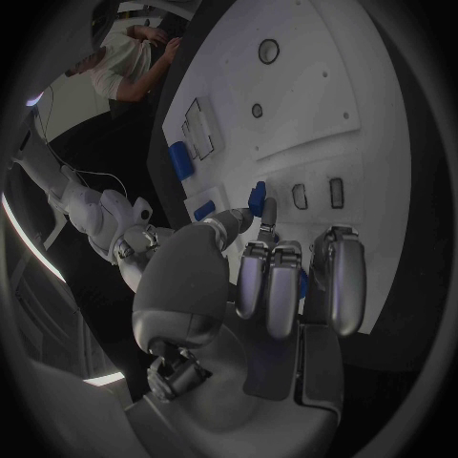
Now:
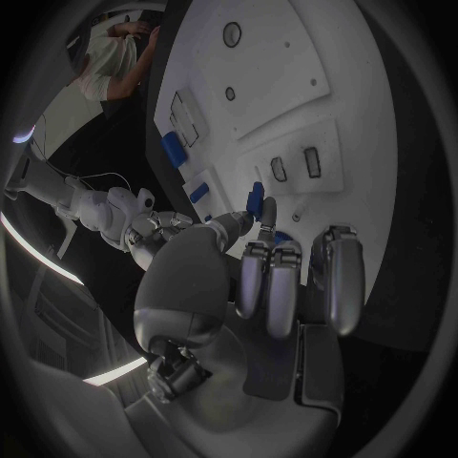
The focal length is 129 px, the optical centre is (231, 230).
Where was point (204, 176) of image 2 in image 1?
[212, 193]
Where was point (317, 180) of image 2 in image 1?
[339, 211]
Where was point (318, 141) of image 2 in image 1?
[344, 173]
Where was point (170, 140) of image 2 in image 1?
[178, 150]
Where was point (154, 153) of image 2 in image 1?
[156, 162]
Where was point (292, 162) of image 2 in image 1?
[315, 191]
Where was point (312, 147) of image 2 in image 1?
[338, 178]
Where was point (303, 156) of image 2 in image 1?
[328, 186]
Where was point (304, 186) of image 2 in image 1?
[325, 216]
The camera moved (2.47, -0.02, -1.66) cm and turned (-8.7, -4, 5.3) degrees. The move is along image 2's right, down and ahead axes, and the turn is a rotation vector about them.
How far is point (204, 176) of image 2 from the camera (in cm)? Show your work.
Match in image 1: (212, 193)
Lens distortion: too large to triangulate
Depth: about 21.9 cm
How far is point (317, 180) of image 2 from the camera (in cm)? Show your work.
Match in image 1: (339, 211)
Lens distortion: too large to triangulate
Depth: about 10.1 cm
